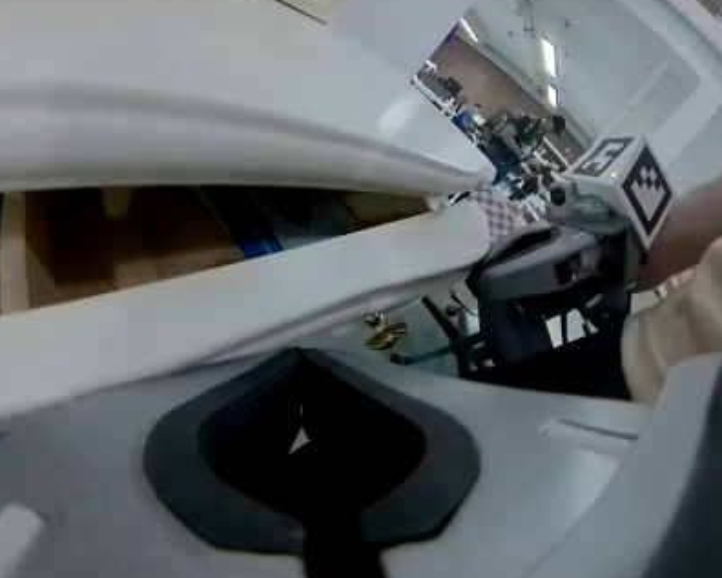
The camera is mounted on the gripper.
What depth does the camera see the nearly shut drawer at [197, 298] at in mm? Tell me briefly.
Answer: 91 mm or so.
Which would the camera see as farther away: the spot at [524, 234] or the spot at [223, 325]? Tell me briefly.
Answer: Farther: the spot at [524, 234]
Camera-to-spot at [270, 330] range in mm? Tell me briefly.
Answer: About 106 mm.
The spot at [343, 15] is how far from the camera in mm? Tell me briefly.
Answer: I'd estimate 376 mm.
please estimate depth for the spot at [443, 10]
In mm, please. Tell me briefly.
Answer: Close to 506 mm.
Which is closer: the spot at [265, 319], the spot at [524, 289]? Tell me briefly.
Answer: The spot at [265, 319], I think.
